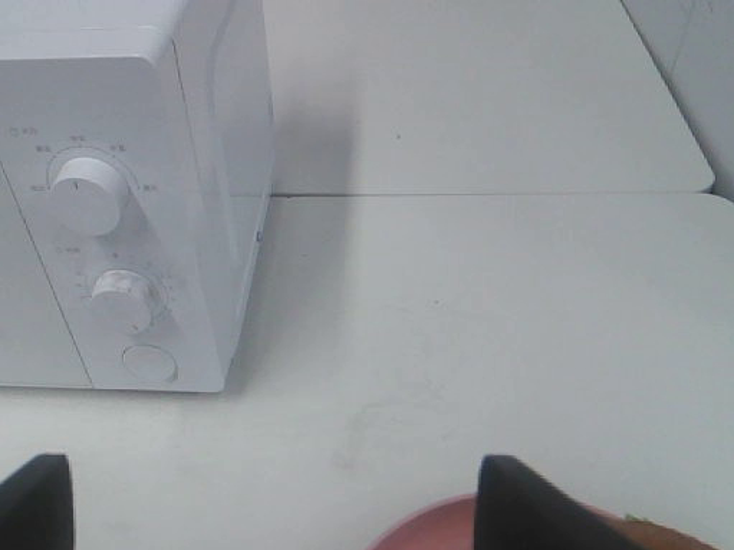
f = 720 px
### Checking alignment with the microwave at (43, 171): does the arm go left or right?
Left

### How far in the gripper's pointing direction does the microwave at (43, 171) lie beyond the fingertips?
10.7in

